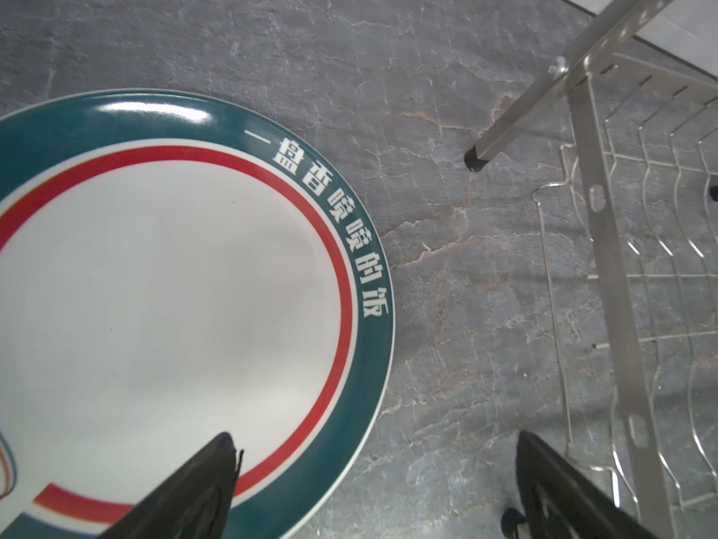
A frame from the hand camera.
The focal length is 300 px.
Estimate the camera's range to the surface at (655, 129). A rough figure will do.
30 cm.
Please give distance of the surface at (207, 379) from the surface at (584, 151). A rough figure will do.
21 cm.
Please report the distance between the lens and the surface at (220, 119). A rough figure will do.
16 cm.
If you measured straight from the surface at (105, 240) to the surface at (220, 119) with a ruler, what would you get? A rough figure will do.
8 cm.
